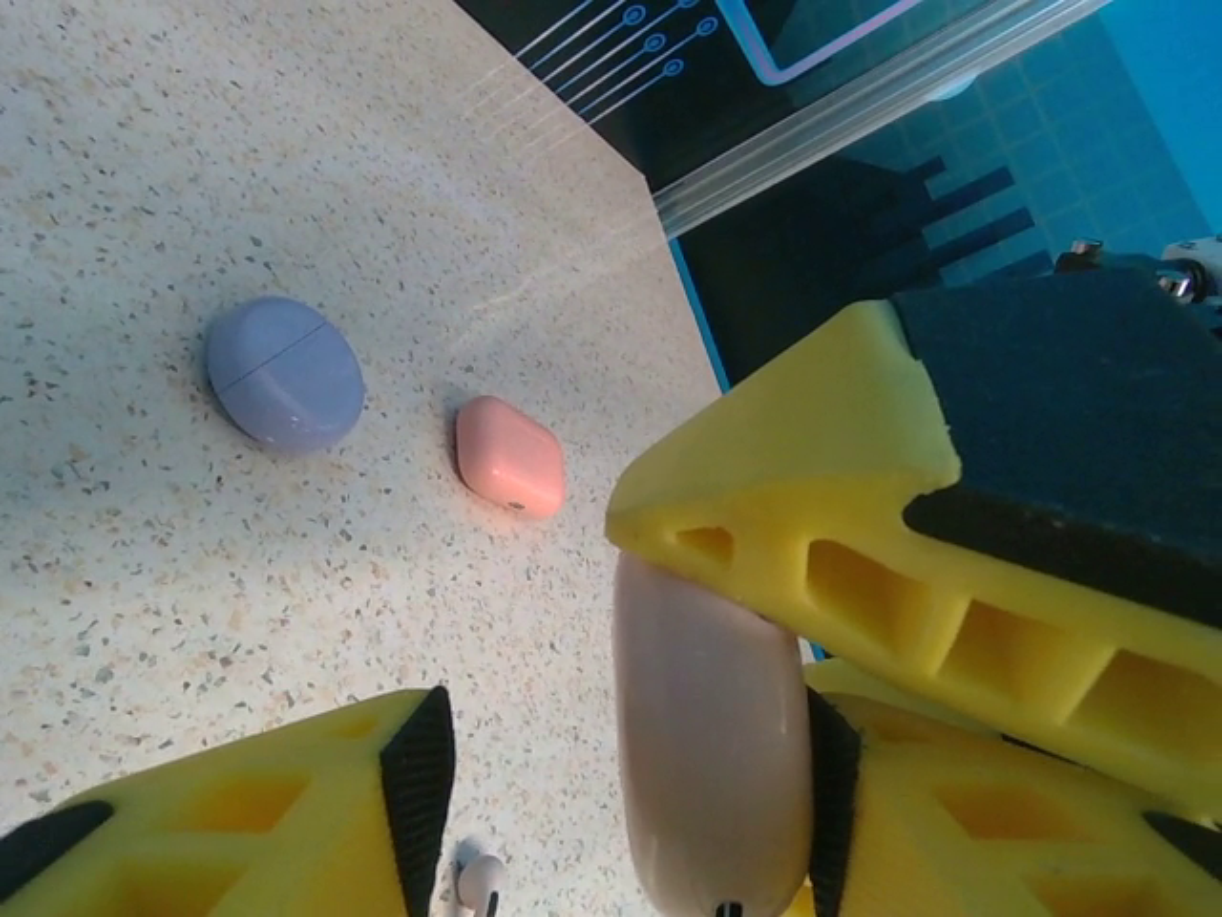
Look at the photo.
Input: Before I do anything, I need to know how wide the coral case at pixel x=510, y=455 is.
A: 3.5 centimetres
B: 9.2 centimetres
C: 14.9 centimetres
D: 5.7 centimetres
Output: D
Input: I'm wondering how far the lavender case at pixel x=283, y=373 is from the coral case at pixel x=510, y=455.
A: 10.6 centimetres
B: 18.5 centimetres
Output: A
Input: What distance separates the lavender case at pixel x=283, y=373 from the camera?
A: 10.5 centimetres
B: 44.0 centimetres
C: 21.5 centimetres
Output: C
